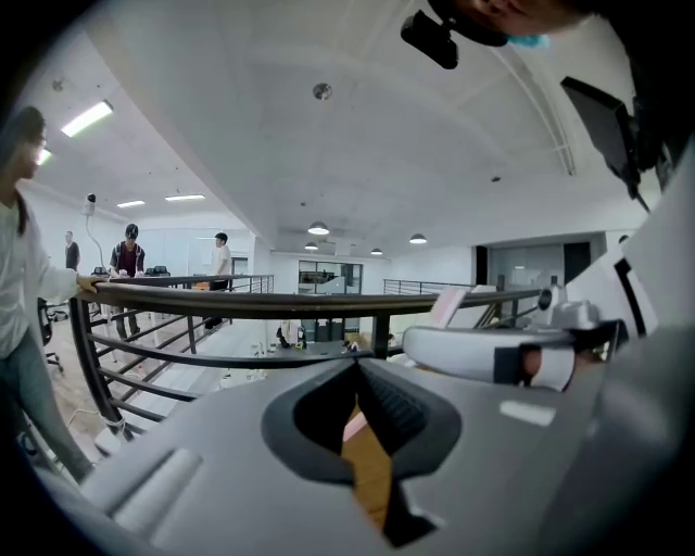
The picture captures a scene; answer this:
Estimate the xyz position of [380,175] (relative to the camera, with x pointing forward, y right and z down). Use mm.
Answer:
(3452, 709, -2420)

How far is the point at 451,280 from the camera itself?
505.2cm

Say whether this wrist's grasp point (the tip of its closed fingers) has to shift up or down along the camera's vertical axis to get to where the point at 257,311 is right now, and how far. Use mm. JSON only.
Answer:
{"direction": "down", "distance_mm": 46}

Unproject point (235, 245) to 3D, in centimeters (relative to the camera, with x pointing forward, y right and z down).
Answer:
(478.1, -386.0, -108.0)

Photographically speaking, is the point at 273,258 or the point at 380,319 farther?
the point at 273,258

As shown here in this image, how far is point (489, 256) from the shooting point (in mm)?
4980

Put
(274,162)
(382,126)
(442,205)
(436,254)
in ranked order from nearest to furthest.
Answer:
1. (382,126)
2. (274,162)
3. (442,205)
4. (436,254)

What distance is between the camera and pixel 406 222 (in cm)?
599.6

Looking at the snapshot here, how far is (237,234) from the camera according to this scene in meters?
4.74

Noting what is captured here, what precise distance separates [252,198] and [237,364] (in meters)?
3.38

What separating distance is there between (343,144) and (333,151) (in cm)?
26.5

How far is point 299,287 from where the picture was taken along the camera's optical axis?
6757 millimetres

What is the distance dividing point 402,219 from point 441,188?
2.29 m

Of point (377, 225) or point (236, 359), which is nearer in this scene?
point (236, 359)

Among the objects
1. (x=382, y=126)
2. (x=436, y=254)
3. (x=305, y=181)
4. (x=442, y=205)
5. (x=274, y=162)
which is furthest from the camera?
(x=436, y=254)

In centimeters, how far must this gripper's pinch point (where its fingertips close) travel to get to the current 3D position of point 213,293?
52.0

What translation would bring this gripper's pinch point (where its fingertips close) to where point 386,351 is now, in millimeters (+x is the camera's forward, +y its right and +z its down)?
(494, 132, 235)

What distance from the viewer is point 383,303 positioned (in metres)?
0.59

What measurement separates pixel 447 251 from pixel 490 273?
1.90m

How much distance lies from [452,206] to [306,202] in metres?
4.58

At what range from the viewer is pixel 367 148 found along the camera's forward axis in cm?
259.7

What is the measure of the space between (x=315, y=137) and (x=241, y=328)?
3705 millimetres

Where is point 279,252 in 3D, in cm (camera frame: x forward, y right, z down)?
(644.0, -293.5, -106.6)

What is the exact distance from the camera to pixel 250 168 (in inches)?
88.63

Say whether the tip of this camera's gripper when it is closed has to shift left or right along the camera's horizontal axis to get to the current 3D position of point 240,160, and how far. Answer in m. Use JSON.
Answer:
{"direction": "left", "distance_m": 1.621}

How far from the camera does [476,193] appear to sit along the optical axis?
349.7 cm

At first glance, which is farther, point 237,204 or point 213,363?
point 237,204
